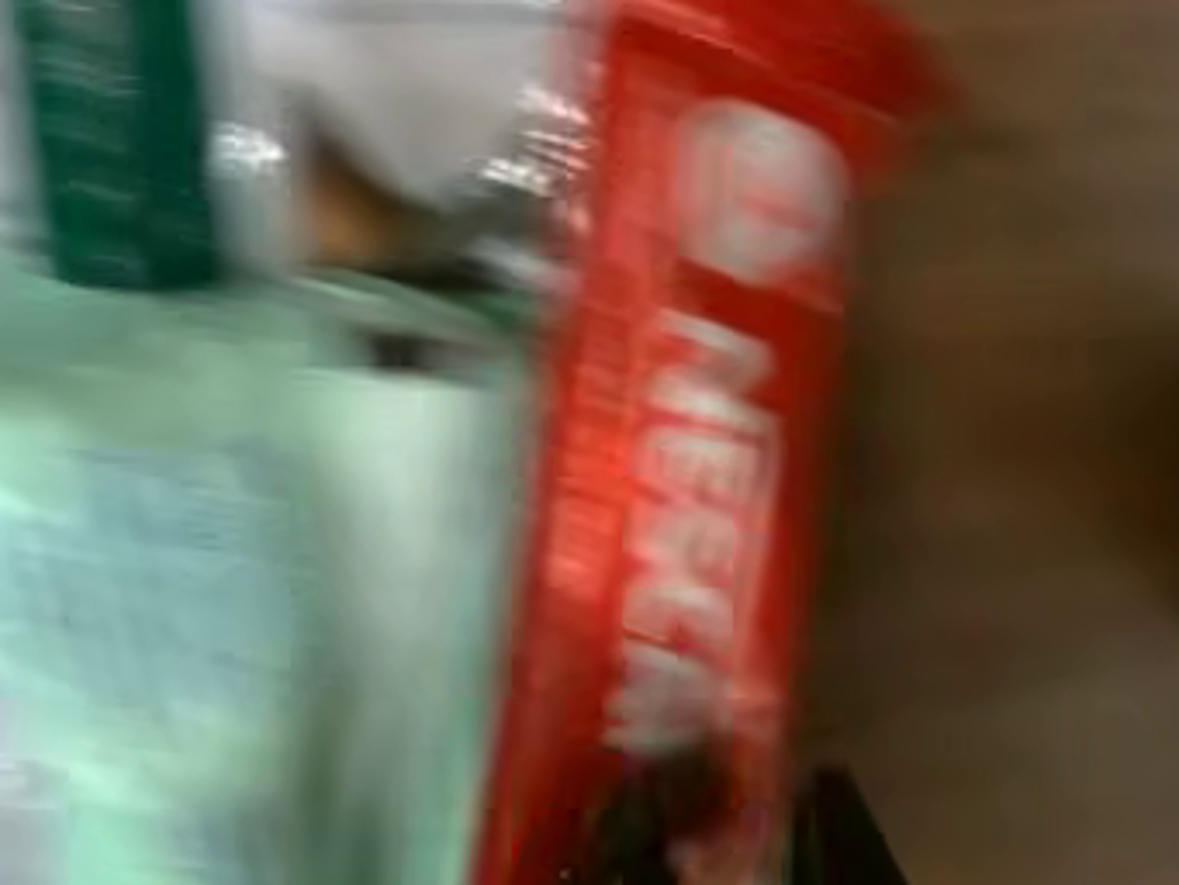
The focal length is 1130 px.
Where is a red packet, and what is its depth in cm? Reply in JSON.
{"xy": [758, 74], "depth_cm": 9.8}
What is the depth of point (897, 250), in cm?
14.0
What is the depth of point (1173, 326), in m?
0.150
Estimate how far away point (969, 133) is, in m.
0.137
